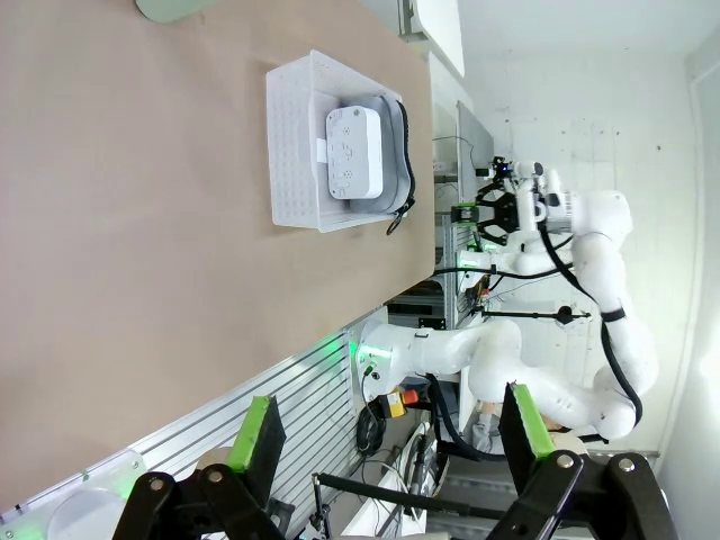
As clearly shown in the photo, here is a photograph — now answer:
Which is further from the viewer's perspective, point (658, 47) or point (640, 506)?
point (658, 47)

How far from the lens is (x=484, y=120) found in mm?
3346

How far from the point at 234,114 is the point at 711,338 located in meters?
3.58

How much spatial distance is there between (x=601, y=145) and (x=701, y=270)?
137.4 centimetres

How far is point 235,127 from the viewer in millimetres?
423

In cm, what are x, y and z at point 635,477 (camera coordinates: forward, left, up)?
(7.7, -6.9, -5.0)

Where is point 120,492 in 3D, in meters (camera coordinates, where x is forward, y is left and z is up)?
(0.411, 0.310, -0.278)

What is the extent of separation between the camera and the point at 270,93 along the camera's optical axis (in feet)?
1.51

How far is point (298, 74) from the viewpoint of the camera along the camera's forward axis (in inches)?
16.96

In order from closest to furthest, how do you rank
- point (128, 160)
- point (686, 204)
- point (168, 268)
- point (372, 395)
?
point (128, 160) → point (168, 268) → point (372, 395) → point (686, 204)

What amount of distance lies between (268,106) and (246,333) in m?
0.28

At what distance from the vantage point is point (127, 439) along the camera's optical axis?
31.0cm

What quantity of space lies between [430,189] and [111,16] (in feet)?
2.91

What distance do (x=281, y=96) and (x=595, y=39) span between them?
336.7 cm

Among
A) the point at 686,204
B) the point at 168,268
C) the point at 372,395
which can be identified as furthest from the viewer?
the point at 686,204

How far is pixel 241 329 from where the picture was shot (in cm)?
45.1

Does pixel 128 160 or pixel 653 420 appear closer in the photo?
pixel 128 160

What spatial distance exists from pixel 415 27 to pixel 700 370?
3358mm

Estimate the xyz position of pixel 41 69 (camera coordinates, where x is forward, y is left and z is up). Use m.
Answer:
(0.213, 0.246, 0.159)

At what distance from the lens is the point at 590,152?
9.597 ft

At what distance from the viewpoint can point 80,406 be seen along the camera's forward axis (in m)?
0.27

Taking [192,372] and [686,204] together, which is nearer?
[192,372]

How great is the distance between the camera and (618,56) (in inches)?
100.86
